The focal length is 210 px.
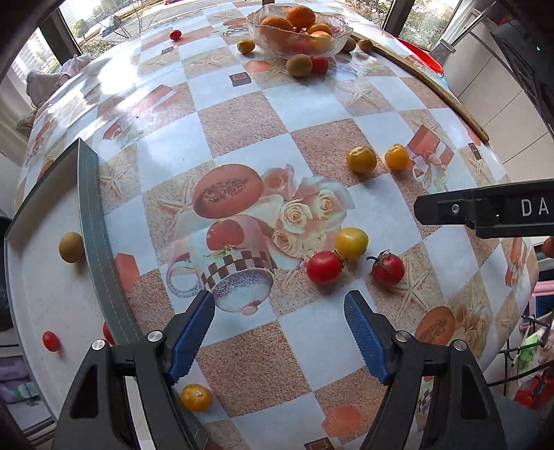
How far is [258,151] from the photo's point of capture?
16.0cm

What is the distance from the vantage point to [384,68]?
0.662ft

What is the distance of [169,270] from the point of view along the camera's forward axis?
13.7 cm

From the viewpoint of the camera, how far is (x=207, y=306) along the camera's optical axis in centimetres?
10.1

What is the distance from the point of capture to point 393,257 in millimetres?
129

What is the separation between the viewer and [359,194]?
15.5cm

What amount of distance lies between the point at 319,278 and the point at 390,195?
0.309 ft

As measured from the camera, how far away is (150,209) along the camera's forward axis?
0.146m

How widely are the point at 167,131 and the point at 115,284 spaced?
0.141 metres

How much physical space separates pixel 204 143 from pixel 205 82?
0.303 ft

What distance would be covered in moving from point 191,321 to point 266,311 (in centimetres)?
6.3

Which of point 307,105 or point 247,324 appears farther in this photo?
point 307,105

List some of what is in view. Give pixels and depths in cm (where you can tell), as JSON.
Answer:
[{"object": "yellow tomato", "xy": [351, 243], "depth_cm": 13.0}, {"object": "grey-rimmed tray", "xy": [90, 207]}, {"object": "stemmed red tomato", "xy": [387, 269], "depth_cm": 12.6}, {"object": "green-brown fruit", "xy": [71, 246]}]

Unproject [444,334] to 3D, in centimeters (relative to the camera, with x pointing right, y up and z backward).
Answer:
(14.5, -8.6, -13.1)

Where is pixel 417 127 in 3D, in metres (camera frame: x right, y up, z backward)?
(0.155, 0.122, -0.178)

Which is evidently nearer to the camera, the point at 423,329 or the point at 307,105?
the point at 423,329

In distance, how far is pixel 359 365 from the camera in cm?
12.7

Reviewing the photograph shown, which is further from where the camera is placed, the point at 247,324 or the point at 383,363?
the point at 247,324
